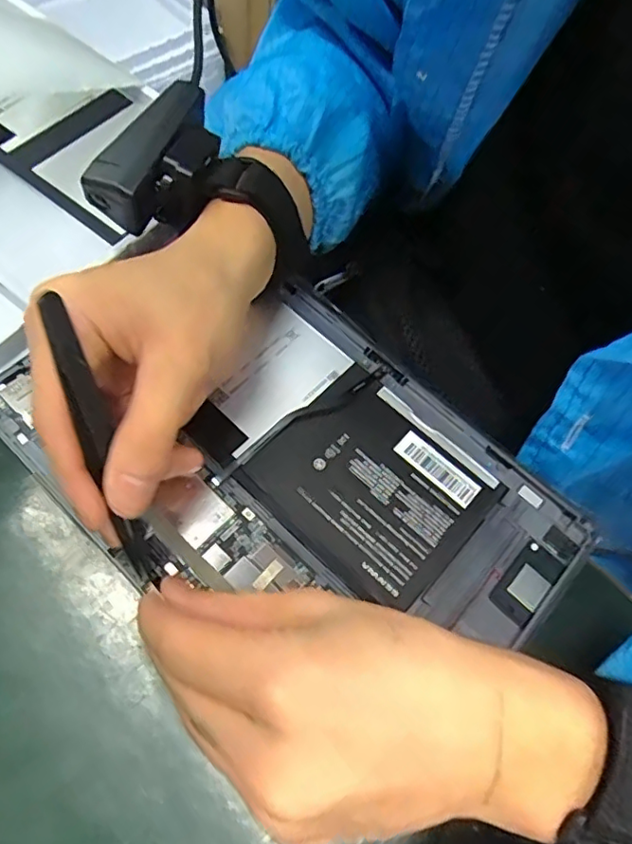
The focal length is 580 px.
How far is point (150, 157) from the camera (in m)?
0.261
